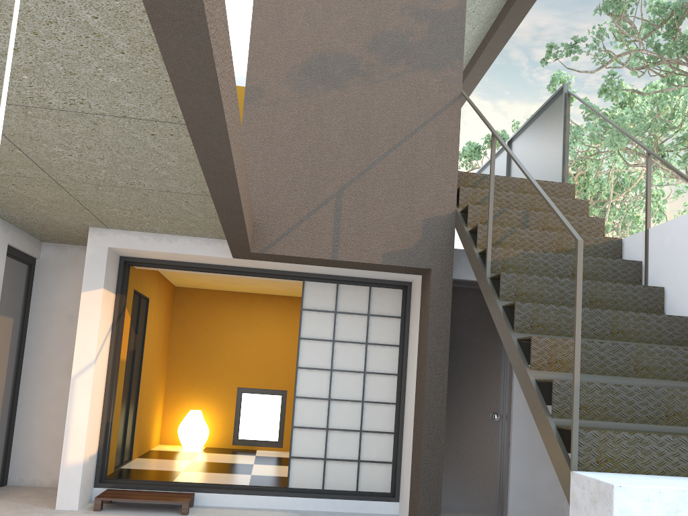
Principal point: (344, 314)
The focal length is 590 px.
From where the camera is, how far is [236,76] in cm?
825

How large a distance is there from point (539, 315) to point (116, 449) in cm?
403

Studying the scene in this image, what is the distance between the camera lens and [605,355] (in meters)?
3.25

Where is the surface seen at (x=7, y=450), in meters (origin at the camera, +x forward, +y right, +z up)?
(5.17, -2.93, -1.19)

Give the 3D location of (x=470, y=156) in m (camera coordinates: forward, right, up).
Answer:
(11.08, 2.37, 2.95)

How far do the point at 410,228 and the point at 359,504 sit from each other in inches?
94.0

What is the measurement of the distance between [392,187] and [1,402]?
12.3 feet

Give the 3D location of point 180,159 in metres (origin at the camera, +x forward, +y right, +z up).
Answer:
(3.05, -0.84, 0.79)

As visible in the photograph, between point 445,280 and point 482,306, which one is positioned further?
point 482,306

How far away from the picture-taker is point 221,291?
26.0 feet

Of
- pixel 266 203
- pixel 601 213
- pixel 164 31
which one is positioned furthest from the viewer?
pixel 601 213

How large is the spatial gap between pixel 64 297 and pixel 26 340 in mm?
504

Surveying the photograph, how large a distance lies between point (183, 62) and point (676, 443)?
8.47 feet

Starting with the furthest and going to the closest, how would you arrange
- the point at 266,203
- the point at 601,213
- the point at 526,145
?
1. the point at 601,213
2. the point at 526,145
3. the point at 266,203

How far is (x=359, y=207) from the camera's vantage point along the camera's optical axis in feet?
15.3

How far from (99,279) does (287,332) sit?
352 centimetres

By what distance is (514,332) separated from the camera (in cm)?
345

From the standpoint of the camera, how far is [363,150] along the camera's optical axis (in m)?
4.72

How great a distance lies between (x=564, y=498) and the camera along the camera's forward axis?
16.2 feet

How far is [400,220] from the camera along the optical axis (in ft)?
15.4

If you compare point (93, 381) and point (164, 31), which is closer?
point (164, 31)

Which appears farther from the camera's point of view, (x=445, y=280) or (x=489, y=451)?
(x=489, y=451)

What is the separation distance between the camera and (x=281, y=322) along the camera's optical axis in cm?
798
